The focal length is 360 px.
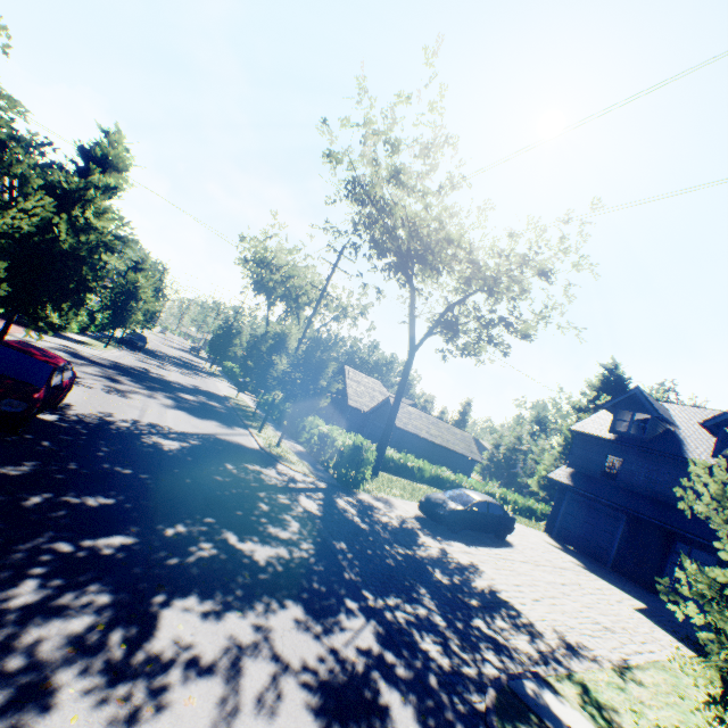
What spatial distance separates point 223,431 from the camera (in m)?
17.7

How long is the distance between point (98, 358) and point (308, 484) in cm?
1711

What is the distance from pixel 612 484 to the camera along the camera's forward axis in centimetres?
2133

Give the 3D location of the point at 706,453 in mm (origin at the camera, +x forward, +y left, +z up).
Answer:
(18906, -17813, -4638)

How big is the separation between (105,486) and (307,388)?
11.5 m

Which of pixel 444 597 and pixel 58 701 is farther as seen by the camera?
pixel 444 597

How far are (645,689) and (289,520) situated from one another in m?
9.48

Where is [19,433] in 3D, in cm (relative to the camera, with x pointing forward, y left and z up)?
(848, 801, -163)

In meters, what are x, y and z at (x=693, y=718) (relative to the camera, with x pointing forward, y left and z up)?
(8.06, -7.29, -7.85)

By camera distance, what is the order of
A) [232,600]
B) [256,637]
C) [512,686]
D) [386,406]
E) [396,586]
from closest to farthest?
1. [256,637]
2. [232,600]
3. [512,686]
4. [396,586]
5. [386,406]

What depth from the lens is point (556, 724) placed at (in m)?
6.20

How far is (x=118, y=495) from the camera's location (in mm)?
7680

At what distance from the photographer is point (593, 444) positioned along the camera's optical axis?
23141mm

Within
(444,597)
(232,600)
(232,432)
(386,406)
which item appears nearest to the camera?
(232,600)

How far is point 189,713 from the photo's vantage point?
12.7 feet

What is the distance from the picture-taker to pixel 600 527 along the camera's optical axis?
21.0 metres

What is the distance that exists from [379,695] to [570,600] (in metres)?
10.4

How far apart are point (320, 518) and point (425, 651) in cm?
529

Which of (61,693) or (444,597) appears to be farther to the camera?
(444,597)

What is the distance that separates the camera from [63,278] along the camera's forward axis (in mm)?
11602

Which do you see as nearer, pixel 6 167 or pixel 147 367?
pixel 6 167

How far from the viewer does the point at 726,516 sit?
4668 mm

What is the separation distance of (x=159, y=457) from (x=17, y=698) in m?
7.92
